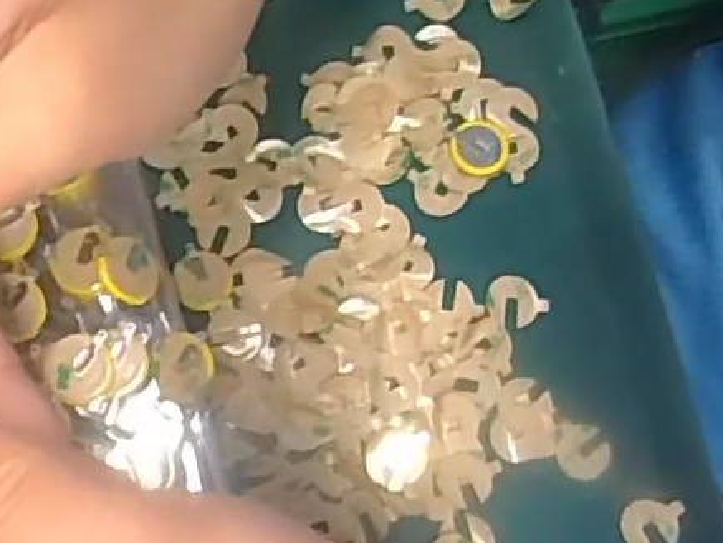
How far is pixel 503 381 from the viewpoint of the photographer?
323 mm

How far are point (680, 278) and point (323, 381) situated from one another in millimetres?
223

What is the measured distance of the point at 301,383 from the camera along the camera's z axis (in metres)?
0.313

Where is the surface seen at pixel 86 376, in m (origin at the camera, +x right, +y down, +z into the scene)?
(-0.077, 0.029, 0.267)

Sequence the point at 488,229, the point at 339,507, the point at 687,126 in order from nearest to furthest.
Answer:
the point at 339,507, the point at 488,229, the point at 687,126

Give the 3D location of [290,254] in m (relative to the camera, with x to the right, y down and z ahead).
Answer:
(-0.024, -0.006, 0.327)

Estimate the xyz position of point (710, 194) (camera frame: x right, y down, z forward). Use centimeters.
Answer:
(16.2, -3.5, 46.9)

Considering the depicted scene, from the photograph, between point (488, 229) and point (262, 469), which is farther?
point (488, 229)

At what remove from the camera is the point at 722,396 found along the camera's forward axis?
45.4 cm

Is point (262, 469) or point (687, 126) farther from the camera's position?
point (687, 126)

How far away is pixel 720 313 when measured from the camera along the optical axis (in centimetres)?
45.8

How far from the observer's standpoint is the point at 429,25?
353 mm

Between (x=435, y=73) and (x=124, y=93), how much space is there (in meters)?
0.181

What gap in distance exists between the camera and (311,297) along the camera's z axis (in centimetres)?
32.1

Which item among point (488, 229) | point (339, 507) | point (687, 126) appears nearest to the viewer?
point (339, 507)

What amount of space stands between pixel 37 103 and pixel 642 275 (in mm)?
242

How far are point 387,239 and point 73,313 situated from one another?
0.356 feet

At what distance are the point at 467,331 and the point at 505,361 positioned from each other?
0.052 ft

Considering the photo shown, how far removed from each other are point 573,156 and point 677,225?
0.141m

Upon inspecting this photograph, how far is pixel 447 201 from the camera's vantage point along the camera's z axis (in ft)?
1.107

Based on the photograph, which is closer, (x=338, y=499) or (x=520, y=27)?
(x=338, y=499)

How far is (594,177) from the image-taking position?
35.7 centimetres

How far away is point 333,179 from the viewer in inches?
13.14
